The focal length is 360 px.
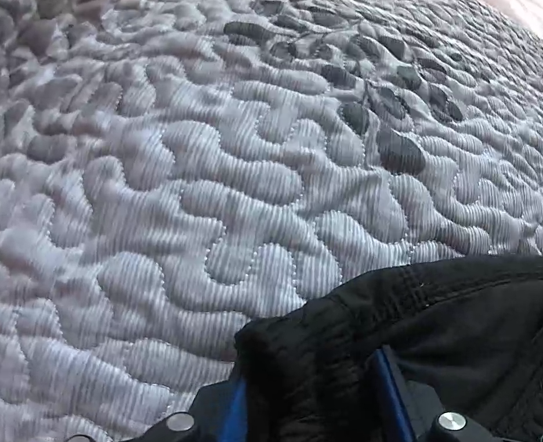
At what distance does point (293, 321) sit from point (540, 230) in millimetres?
162

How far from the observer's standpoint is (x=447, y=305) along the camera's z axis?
0.122 m

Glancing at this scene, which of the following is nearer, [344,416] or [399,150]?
[344,416]

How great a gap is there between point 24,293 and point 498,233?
0.220 meters

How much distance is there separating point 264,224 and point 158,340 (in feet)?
0.192

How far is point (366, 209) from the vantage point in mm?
148

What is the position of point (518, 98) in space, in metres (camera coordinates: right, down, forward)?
(0.187, -0.103, 0.217)

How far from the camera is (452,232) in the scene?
0.499 feet

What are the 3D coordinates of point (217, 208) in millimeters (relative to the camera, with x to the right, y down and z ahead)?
(-21, -5, 137)

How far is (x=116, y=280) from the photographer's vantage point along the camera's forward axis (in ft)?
0.393

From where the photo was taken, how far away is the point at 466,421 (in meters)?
0.063

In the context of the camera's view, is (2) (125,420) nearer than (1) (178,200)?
Yes

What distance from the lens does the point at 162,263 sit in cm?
12.5

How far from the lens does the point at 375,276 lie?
0.129 meters

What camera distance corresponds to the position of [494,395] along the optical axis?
0.360 ft

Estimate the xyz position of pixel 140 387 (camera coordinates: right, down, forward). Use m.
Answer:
(-0.047, 0.055, 0.106)

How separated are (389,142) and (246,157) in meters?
0.071

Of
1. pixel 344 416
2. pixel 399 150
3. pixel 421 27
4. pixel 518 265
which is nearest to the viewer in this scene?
pixel 344 416

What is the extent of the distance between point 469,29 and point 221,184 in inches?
10.50

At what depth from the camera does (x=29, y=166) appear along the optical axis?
13.3cm

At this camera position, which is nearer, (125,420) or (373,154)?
(125,420)

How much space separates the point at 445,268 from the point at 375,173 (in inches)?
2.10

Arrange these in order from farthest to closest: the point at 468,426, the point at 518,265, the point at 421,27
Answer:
the point at 421,27 > the point at 518,265 > the point at 468,426
